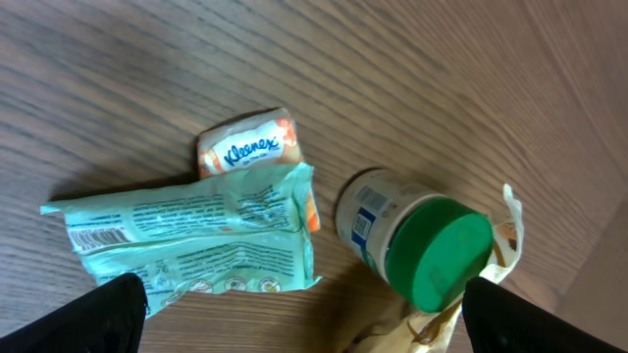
From this vantage point, how far off is the spot at pixel [457, 283]? Report lengths in centimetres. Answer: 18.7 centimeters
Hey, which is nearer the camera, the spot at pixel [542, 160] or the spot at pixel [34, 110]? Answer: the spot at pixel [34, 110]
Measure how far the spot at pixel [34, 110] and the spot at pixel [457, 283] are from each other. Report lengths in centimetres. Answer: 23.4 centimeters
What is the distance between the camera and the spot at pixel [122, 54]? Report lengths in centimetres. Answer: 14.8 centimeters
